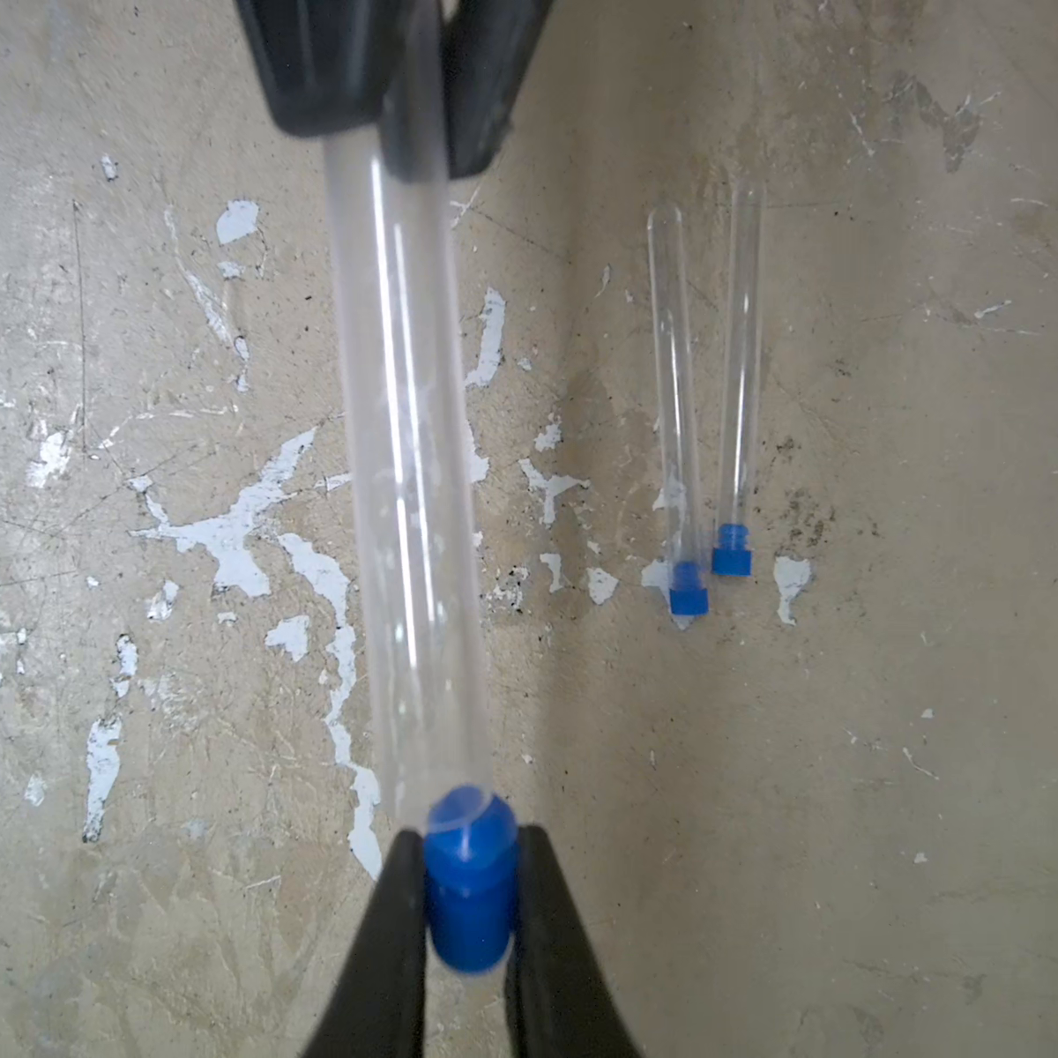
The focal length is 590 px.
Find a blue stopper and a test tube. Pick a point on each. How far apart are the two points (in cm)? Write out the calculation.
Blue stopper: pixel (473, 916), depth ≈ 8.1 cm
Test tube: pixel (685, 556), depth ≈ 26.2 cm
Gap across the image ≈ 10.4 cm
Depth gap = 26.2 - 8.1 = 18.1 cm
Straight-line distance = √(gap across the image² + depth gap²) = √(10.4² + 18.1²) = 20.9 cm
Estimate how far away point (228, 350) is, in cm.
21.3
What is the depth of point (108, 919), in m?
0.21
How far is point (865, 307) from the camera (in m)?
0.28
